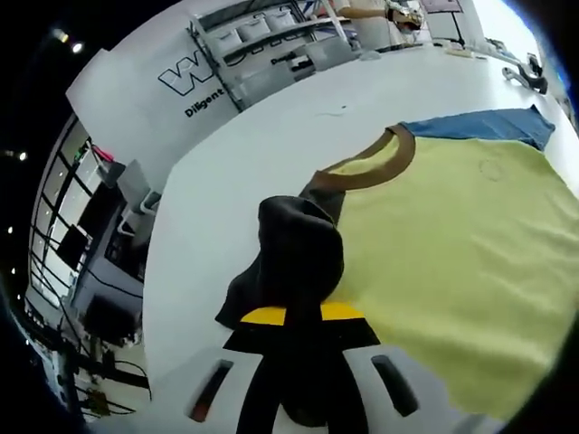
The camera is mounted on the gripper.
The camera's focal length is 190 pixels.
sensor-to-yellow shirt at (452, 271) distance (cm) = 9.3
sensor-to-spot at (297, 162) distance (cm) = 26.1
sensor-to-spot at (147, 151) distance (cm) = 173.9
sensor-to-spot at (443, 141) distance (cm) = 16.3
